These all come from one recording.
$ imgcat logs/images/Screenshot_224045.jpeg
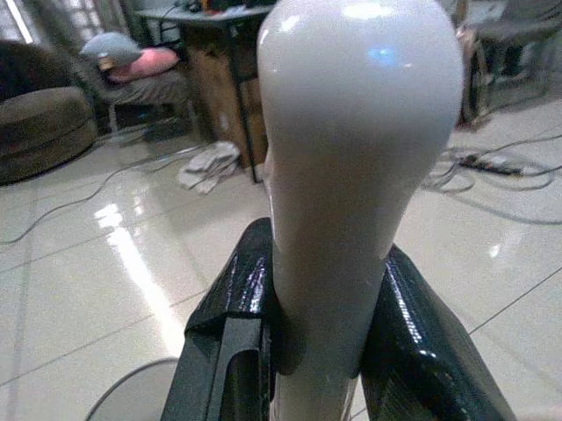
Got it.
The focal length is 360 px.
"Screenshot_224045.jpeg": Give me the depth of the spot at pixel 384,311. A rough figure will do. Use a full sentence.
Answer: The picture puts the spot at pixel 384,311 at a depth of 7 cm.
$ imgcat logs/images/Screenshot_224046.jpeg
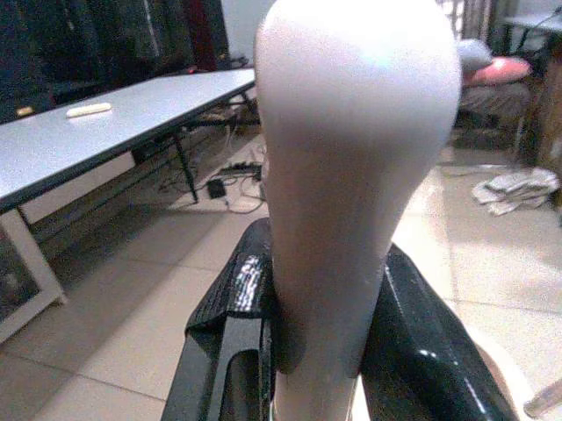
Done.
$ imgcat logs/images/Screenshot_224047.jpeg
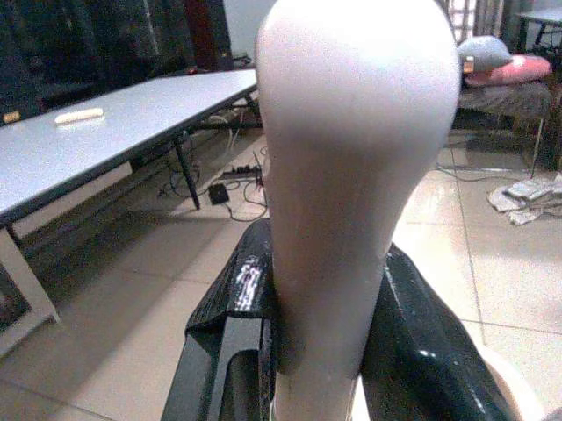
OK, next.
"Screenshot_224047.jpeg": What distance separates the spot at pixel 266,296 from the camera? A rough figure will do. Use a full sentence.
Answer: The depth of the spot at pixel 266,296 is 6 cm.
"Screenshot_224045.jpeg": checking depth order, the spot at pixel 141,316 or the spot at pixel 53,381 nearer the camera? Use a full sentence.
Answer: Of the spot at pixel 53,381 and the spot at pixel 141,316, the one nearer the lens is the spot at pixel 53,381.
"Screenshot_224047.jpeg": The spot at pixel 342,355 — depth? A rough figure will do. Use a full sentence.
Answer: The distance from the camera to the spot at pixel 342,355 is 7 cm.
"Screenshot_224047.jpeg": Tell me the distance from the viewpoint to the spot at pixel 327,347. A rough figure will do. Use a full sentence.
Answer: From the lens, the spot at pixel 327,347 is about 7 cm away.
